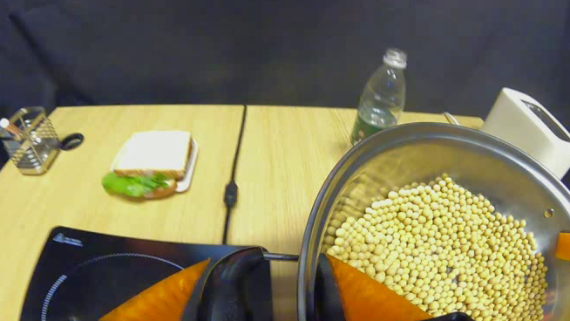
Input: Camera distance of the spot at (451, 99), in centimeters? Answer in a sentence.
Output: I'd estimate 62.5 centimetres.
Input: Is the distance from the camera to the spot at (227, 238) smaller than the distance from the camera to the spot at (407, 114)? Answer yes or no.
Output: yes
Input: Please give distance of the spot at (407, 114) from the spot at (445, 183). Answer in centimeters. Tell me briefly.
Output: Somewhere around 45.4 centimetres.
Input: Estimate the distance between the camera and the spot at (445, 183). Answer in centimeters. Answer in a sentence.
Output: I'd say 22.5 centimetres.
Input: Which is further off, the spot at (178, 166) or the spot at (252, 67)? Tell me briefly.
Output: the spot at (252, 67)
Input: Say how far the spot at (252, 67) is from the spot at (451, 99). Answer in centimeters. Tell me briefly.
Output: ~52.3 centimetres
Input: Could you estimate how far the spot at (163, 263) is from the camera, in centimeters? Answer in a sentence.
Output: That's 22.8 centimetres.
